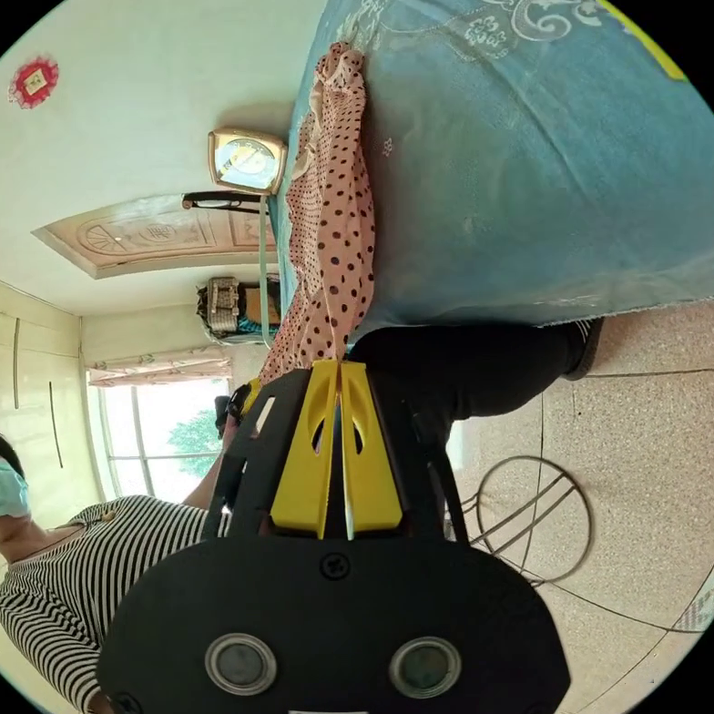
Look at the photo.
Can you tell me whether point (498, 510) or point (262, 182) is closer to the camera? point (498, 510)
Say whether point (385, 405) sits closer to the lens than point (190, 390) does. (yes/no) yes
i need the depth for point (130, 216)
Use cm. 95.0
